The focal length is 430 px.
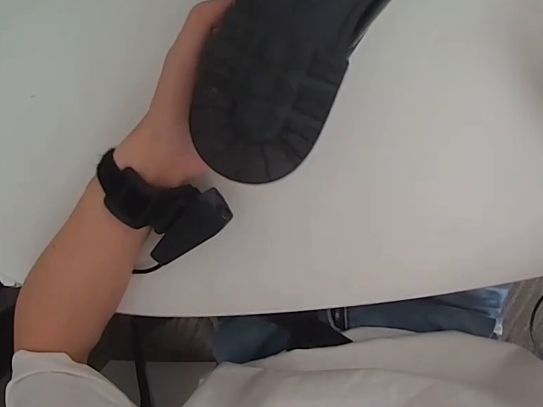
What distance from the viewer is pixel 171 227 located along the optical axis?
1.012 feet

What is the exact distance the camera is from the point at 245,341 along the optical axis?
433 mm

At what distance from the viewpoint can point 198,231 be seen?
0.31 m

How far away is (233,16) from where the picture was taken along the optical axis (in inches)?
7.89

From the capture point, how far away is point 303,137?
21.8 cm

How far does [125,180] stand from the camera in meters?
0.28

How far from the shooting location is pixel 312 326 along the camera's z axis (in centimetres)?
41.1

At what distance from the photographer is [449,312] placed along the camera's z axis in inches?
16.66

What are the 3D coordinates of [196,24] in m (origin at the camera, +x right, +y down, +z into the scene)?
(-0.049, -0.102, 0.237)

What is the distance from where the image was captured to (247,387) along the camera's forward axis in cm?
34.4

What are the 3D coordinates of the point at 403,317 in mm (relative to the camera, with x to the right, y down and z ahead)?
(130, 119, 415)
